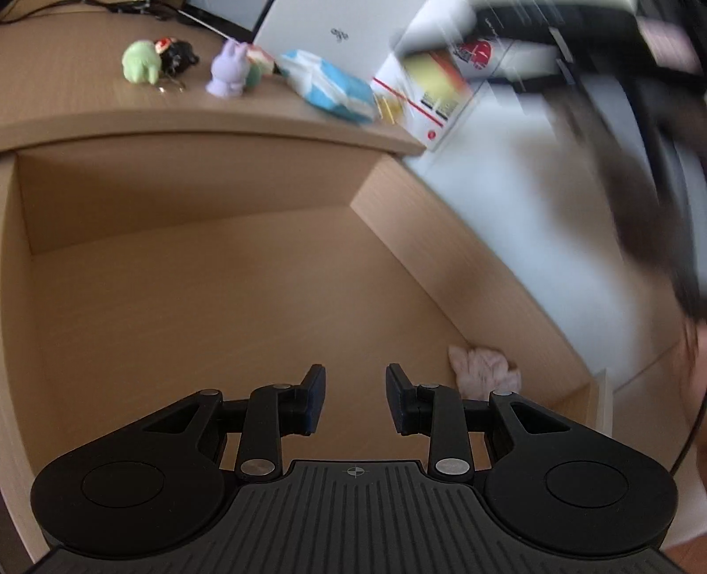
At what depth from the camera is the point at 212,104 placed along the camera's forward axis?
0.630 feet

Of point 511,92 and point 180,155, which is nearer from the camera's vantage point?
point 180,155

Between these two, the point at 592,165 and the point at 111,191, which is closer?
the point at 111,191

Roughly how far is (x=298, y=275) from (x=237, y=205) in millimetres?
95

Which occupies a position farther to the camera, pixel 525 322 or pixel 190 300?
pixel 525 322

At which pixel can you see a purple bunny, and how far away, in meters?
(228, 70), 0.195 meters

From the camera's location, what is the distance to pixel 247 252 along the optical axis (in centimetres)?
30.7

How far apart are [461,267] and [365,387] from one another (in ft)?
0.667

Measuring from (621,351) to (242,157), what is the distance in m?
0.493

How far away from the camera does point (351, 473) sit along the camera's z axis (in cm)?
6.0

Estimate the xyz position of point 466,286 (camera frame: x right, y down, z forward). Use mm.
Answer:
(140, -13, 402)

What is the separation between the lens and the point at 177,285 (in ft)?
0.798

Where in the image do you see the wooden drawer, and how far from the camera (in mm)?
[186, 287], 248 mm

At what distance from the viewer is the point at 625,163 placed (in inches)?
9.84

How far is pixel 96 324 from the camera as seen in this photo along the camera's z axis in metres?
0.185

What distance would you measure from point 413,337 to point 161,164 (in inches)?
11.87

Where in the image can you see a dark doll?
(177,53)

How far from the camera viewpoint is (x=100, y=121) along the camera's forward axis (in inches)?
5.15

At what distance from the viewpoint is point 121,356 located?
185 millimetres

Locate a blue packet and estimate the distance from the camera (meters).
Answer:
(329, 85), 0.262 meters

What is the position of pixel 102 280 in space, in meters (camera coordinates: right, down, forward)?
(-0.197, -0.013, 0.204)
